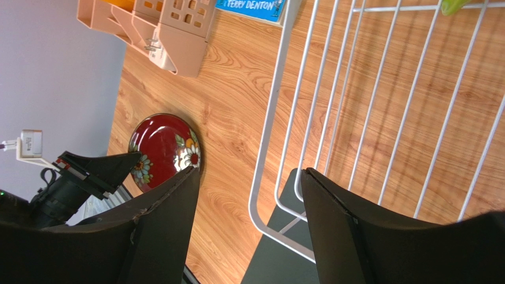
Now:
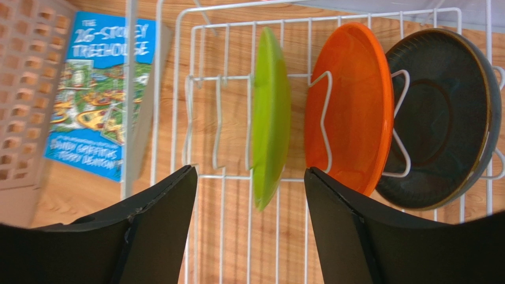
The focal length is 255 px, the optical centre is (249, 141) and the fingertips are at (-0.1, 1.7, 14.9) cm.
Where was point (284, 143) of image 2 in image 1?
out of view
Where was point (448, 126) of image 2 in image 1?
out of view
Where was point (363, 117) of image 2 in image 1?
out of view
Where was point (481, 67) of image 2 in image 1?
out of view
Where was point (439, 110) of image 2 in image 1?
out of view
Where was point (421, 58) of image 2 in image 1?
out of view
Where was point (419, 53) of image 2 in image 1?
out of view
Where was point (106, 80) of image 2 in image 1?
out of view
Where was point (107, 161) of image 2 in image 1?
[268, 2]
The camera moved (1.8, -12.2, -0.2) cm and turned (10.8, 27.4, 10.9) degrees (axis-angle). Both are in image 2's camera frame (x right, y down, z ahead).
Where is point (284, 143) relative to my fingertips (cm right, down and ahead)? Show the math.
In image 1: out of view, so can't triangulate
Depth ≈ 18.7 cm
Right of the camera = (x - centre x) × depth / focal length = (284 - 249) × 18.7 / 255 = 2.6 cm
Down from the camera = (y - centre y) × depth / focal length = (143 - 141) × 18.7 / 255 = 0.1 cm
From the fingertips = (right, down, depth) - fingertips = (2.6, 0.1, 18.7) - (-0.1, 1.7, 14.9) = (2.7, -1.6, 3.8) cm
Would closing now pinch that exact spot? no
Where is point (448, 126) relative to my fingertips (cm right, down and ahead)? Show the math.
In image 1: out of view, so can't triangulate
Depth ≈ 18.3 cm
Right of the camera ≈ 14.5 cm
Down from the camera ≈ -1.0 cm
From the fingertips = (right, down, depth) - fingertips = (14.5, -1.0, 18.3) - (-0.1, 1.7, 14.9) = (14.6, -2.7, 3.4) cm
Would closing now pinch that exact spot? no
